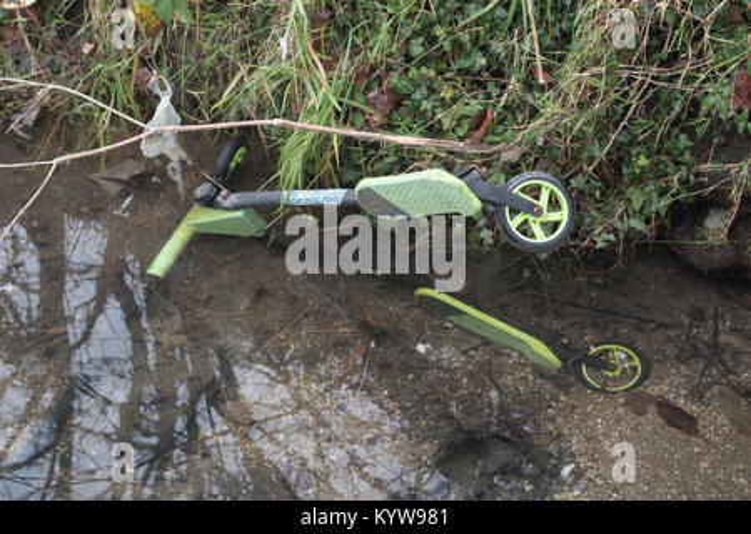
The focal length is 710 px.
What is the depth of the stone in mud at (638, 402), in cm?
204.5
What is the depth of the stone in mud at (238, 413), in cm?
199.7
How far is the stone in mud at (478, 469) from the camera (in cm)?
190.0
